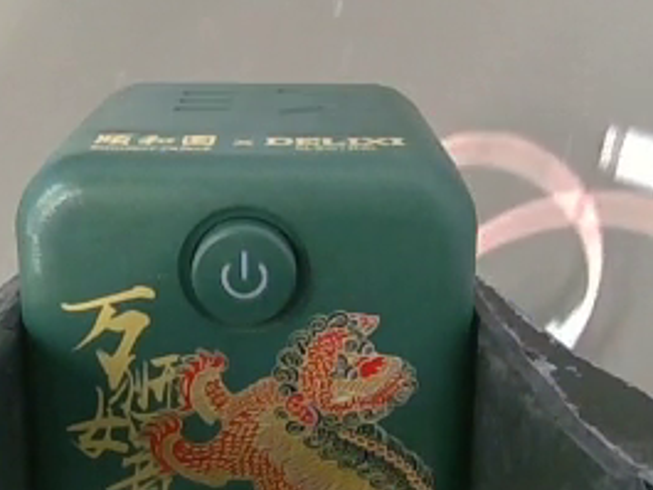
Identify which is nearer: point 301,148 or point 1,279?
point 301,148

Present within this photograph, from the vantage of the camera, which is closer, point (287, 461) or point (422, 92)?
point (287, 461)

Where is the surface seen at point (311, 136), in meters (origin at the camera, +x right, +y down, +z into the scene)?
(-0.002, -0.014, 0.125)

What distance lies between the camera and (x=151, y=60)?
37.3cm

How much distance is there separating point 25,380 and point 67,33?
11.31 inches

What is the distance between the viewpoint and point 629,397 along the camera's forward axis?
0.329ft

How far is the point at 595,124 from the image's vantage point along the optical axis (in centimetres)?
34.1

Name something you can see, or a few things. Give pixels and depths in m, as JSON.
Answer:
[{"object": "plug", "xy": [250, 348], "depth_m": 0.119}]

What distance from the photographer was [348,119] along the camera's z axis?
13.5 centimetres

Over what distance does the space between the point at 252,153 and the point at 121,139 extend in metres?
0.02

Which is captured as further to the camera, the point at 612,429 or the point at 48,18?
the point at 48,18

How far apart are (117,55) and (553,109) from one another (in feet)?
0.55

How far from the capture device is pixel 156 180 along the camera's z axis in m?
0.11

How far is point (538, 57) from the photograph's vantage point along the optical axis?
1.132 feet

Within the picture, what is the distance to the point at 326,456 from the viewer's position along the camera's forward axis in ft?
0.41

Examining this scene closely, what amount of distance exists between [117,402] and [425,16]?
26.2 cm

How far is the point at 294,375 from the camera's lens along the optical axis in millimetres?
120

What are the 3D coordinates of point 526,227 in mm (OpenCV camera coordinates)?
(70, -7, 346)
